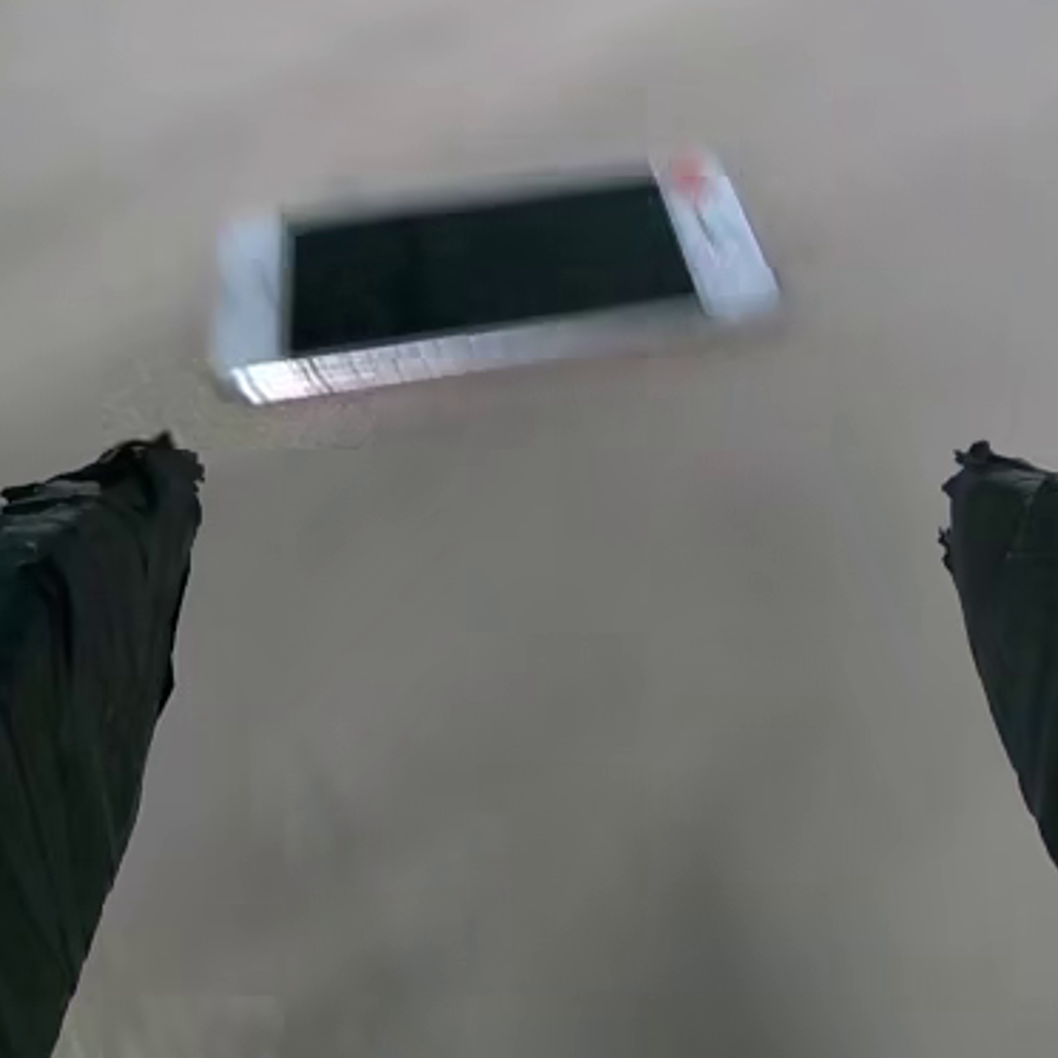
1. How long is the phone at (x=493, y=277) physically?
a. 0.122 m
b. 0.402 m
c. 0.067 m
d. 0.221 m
a
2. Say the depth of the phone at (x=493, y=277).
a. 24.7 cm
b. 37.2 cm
a
